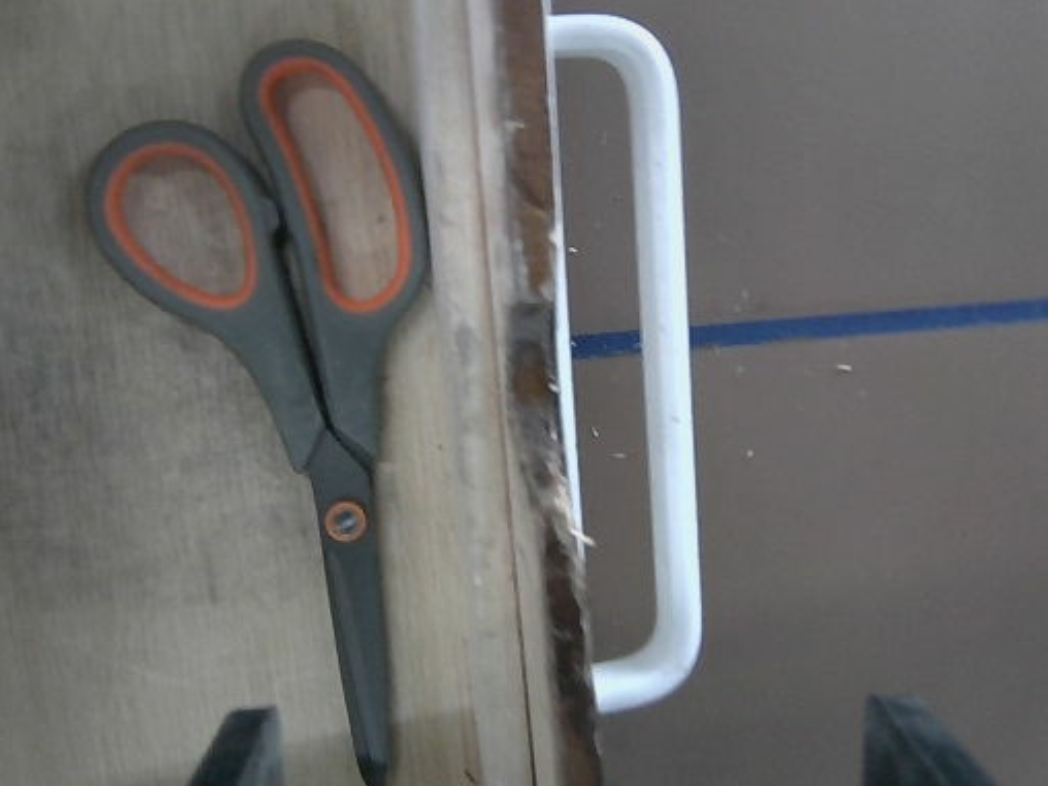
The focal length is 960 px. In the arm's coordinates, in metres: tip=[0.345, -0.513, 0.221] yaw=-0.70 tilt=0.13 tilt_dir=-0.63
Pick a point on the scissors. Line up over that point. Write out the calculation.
Scissors: pixel (310, 341)
Going straight down, the gripper lands at: (527, 635)
Offset right in the picture ~ -0.047 m
Offset up in the picture ~ 0.061 m
Picture right, in the arm's axes = (cos(yaw), sin(yaw)) = (cos(-0.70), sin(-0.70)) = (0.765, -0.644)
Picture up, in the arm's axes = (-sin(yaw), cos(yaw)) = (0.644, 0.765)
Move = offset right * picture right + offset up * picture up = -0.047 * (0.765, -0.644) + 0.061 * (0.644, 0.765) = (0.003, 0.077) m
New position = tip + move = (0.345, -0.513) + (0.003, 0.077) = (0.348, -0.436) m
Distance to move = sqrt(0.003**2 + 0.077**2) = 0.077 m
Already lined up (within 0.02 m)? 0.077 >= 0.02, so no
